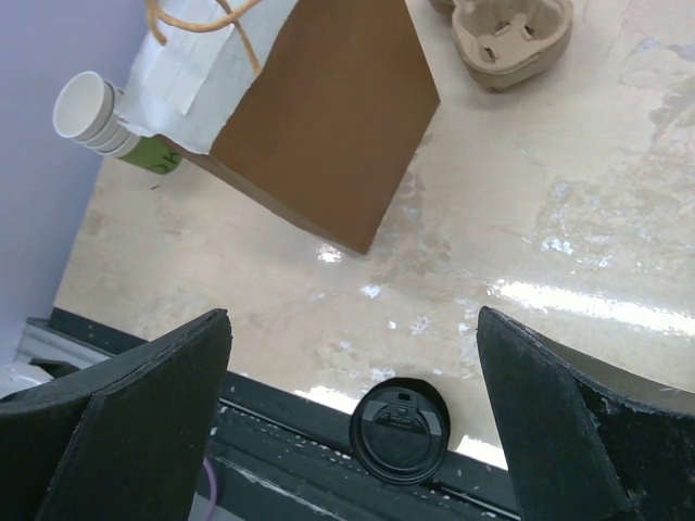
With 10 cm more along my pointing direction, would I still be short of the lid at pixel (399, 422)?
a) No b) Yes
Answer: a
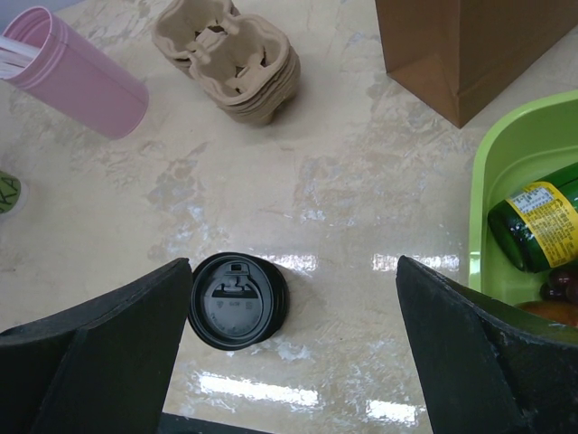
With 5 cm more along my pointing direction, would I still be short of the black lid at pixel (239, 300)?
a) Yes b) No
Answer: a
